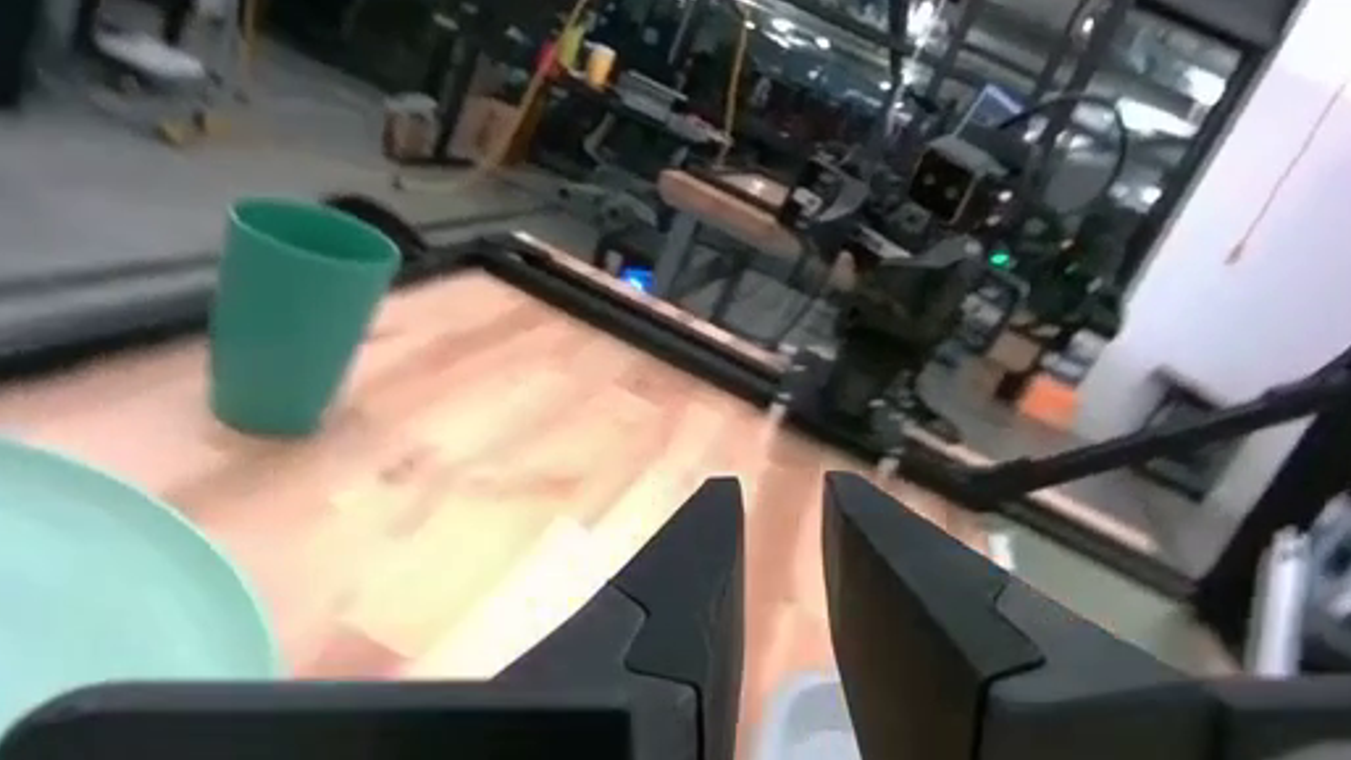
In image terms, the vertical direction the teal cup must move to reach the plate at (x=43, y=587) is down.
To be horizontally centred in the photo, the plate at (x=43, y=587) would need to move right.
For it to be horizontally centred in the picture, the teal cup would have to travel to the right.
